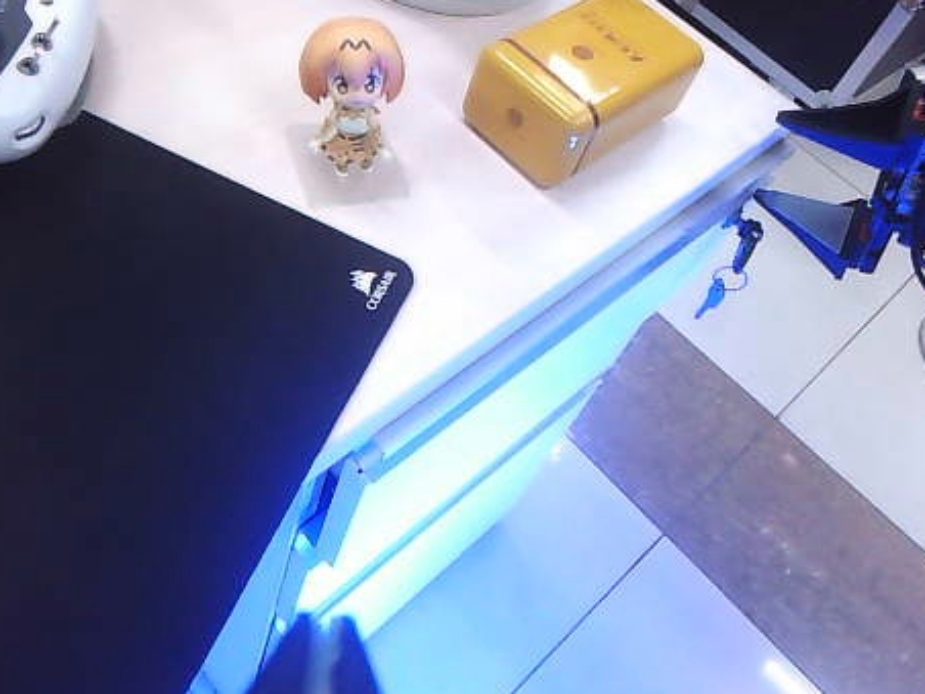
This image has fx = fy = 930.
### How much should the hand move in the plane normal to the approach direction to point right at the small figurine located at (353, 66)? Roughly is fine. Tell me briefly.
Move 3 cm left and 6 cm down.

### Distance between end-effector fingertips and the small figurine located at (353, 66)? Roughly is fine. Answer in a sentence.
The small figurine located at (353, 66) is located 40 cm from the end effector's fingertips.

